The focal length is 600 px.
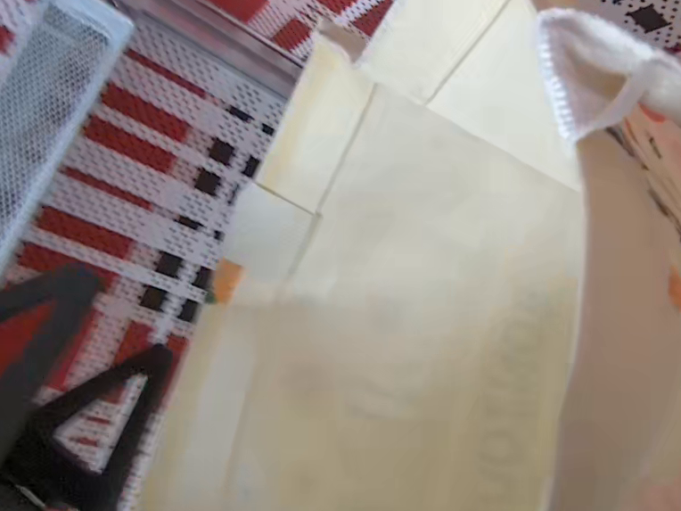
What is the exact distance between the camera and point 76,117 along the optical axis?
581 mm

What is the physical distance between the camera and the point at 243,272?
32.1cm

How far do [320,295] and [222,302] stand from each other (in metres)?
0.056

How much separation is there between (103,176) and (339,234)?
14.78 inches

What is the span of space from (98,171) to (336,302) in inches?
14.95

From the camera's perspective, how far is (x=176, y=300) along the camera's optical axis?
0.627 meters

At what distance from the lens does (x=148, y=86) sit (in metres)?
0.607

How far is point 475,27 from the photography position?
0.203 meters

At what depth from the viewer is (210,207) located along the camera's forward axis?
633mm

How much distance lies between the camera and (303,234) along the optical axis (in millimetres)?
298

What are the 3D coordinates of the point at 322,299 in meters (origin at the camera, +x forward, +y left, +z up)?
(0.293, 0.005, -0.019)

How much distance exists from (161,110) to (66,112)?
0.238ft

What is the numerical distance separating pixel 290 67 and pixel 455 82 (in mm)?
427

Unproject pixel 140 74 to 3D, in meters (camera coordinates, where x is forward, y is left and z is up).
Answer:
(0.604, 0.167, 0.152)

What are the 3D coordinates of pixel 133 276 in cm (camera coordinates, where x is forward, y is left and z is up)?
(61.4, 17.3, -1.6)

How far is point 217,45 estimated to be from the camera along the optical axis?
60.0 centimetres

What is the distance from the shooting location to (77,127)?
583 mm
